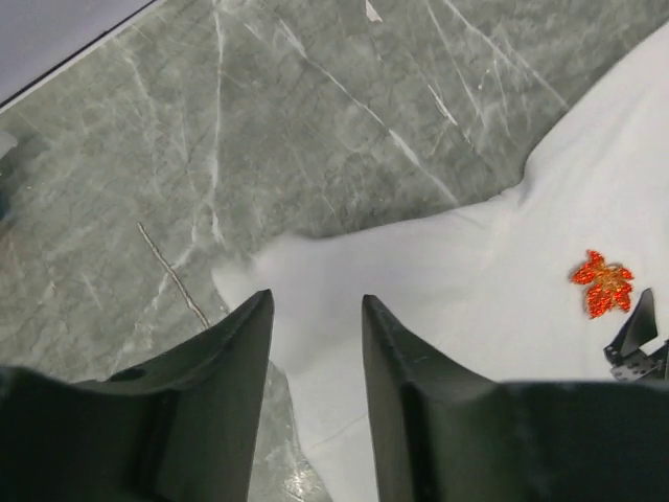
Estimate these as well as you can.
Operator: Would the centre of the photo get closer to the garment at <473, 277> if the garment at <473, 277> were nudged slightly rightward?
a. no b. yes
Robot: a
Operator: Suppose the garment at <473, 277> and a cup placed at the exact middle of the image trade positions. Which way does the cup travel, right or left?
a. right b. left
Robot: a
